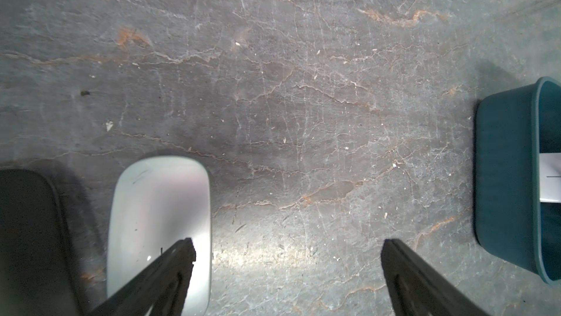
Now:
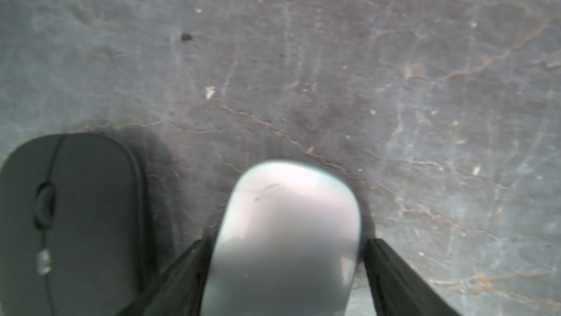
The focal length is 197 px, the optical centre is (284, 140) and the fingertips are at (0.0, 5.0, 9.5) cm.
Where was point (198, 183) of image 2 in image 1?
[107, 190]
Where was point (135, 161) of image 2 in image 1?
[51, 181]
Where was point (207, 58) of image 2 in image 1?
[104, 105]
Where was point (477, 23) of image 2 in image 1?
[263, 71]
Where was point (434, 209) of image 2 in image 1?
[270, 166]
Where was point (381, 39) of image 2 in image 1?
[218, 82]
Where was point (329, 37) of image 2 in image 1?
[188, 84]
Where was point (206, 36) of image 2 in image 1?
[101, 91]
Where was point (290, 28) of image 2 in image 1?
[162, 82]
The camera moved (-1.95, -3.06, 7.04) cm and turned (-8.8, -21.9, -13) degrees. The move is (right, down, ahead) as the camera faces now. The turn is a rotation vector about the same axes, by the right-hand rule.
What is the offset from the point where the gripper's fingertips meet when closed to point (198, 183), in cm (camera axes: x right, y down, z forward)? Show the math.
Match in image 1: (107, 190)
Lens distortion: small
With the camera's turn undone = (107, 190) rotated by (8.8, 21.9, 13) degrees = (211, 127)
Disparity in y = 127 − 183 = -56 px
Pixels from centre = 127 − 140 = -13 px
Depth = (focal length × move down − pixels from centre × move ahead) / disparity = (197 × (-3.06) − (-13) × 7.04) / (-56) = (-602.82 − (-91.52)) / (-56) = -511.3 / (-56) = 9.1 cm
Right of the camera = (x − centre x) × depth / focal length = (198 − 284) × 9.1 / 197 = -4.0 cm
Down from the camera = (y − centre y) × depth / focal length = (183 − 140) × 9.1 / 197 = 2.0 cm
Offset = (right, down, depth) − fingertips = (-4.0, 2.0, 9.1) − (0.0, 5.0, 9.5) = (-4.0, -3.0, -0.4) cm
Would closing now pinch that exact spot? no
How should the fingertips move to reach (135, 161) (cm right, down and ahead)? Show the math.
Match in image 1: (51, 181)
Lens distortion: small
With the camera's turn undone = (51, 181) rotated by (8.8, 21.9, 13) degrees = (180, 112)
Disparity in y = 112 − 161 = -49 px
Pixels from centre = 112 − 140 = -28 px
Depth = (focal length × move down − pixels from centre × move ahead) / disparity = (197 × (-3.06) − (-28) × 7.04) / (-49) = (-602.82 − (-197.12)) / (-49) = -405.7 / (-49) = 8.3 cm
Right of the camera = (x − centre x) × depth / focal length = (135 − 284) × 8.3 / 197 = -6.3 cm
Down from the camera = (y − centre y) × depth / focal length = (161 − 140) × 8.3 / 197 = 0.9 cm
Offset = (right, down, depth) − fingertips = (-6.3, 0.9, 8.3) − (0.0, 5.0, 9.5) = (-6.3, -4.1, -1.2) cm
Would closing now pinch that exact spot? no
